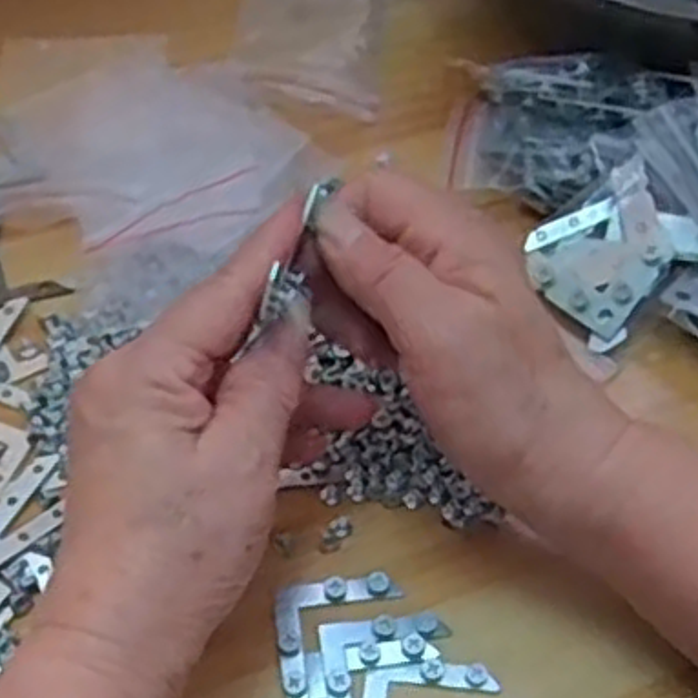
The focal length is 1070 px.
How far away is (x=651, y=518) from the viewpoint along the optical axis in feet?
0.957

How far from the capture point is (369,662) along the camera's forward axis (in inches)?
12.95

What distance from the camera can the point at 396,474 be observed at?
37.4cm

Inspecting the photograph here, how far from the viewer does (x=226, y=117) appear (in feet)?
1.521

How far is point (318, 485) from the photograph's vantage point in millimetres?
372

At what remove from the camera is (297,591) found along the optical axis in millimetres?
345

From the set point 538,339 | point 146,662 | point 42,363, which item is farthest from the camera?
point 42,363

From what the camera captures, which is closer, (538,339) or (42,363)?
(538,339)

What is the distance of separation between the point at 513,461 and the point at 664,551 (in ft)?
0.161

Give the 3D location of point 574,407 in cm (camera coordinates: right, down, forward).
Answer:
(6.4, 1.7, 29.8)

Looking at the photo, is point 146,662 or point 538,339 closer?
point 146,662

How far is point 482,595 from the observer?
348 millimetres

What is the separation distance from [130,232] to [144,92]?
3.30 inches

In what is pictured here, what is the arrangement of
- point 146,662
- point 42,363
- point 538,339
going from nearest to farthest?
point 146,662
point 538,339
point 42,363

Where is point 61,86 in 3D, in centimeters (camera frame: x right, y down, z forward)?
(-12.4, -11.1, 48.5)

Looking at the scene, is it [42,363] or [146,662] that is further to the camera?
[42,363]

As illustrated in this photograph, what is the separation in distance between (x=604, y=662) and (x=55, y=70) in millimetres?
342

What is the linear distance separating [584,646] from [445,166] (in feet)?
0.687

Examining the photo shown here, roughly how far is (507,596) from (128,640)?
5.66 inches

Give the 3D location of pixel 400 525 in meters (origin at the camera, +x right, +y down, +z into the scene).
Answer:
(0.018, 0.062, 0.364)

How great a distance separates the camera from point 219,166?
0.442m

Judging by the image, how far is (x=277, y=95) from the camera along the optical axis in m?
0.481

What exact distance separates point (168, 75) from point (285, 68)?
0.168 feet
